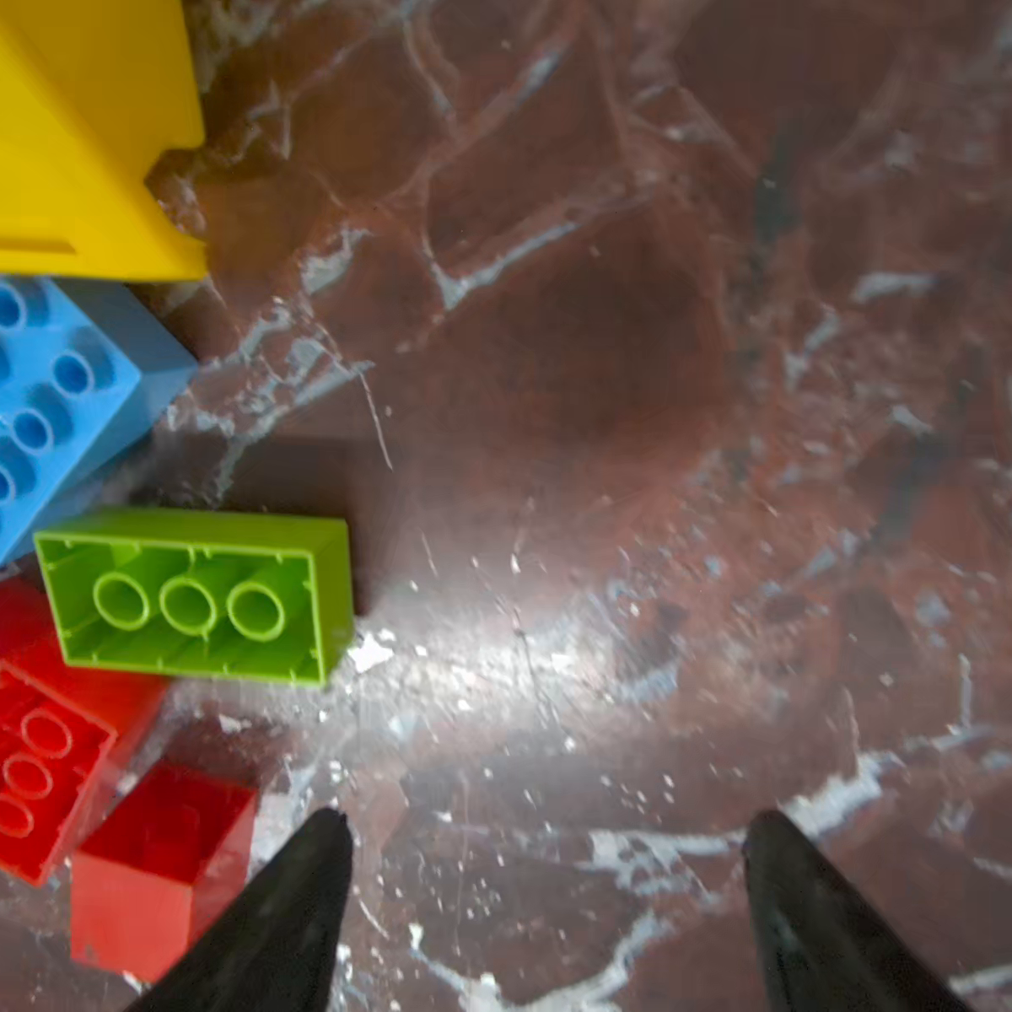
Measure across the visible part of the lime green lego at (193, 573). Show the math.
Actual size: about 3.7 cm
Edges: (187, 674), (198, 512)
Size in the image = sqrt((198 - 187)^2 + (674 - 512)^2) = 162 px
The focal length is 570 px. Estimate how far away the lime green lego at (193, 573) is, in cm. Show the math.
Depth = focal length * actual size / size in the image = 570 * 3.7 / 162 = 13.0 cm
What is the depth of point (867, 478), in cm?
13.2
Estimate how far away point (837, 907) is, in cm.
7.0
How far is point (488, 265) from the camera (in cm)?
12.4
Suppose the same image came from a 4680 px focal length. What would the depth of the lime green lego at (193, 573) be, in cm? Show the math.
Depth = focal length * actual size / size in the image = 4680 * 3.7 / 162 = 106.9 cm
